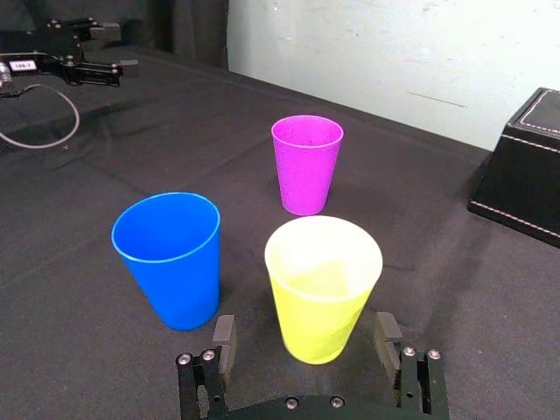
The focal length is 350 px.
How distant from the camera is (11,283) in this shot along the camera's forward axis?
0.894 feet

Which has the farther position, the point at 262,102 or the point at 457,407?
the point at 262,102

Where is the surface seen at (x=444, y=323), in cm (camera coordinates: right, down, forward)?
(11.8, 7.9, 25.0)

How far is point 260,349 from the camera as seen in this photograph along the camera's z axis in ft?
0.765

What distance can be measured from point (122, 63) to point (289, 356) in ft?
1.169

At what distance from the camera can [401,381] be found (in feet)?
0.468

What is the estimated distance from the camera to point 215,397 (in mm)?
137

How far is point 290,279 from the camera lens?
228 mm

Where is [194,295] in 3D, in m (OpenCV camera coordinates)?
(-0.055, 0.050, 0.215)

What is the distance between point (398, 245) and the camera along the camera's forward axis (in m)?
0.312

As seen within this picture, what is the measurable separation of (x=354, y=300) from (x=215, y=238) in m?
0.087

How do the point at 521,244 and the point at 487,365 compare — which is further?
the point at 521,244

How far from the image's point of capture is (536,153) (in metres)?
0.284

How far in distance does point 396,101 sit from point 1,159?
0.714 meters

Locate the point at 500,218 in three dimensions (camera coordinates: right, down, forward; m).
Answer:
(0.210, 0.003, 0.331)

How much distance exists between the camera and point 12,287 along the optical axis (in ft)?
0.884

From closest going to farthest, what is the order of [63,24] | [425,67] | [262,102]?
1. [63,24]
2. [262,102]
3. [425,67]

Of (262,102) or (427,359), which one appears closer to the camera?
(427,359)

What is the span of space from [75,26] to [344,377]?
18.32 inches

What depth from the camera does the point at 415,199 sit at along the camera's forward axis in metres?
0.366

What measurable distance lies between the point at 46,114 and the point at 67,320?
41.1 centimetres

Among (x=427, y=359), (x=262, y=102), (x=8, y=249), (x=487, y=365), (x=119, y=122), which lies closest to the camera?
(x=427, y=359)

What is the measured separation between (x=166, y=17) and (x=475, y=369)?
94.5cm
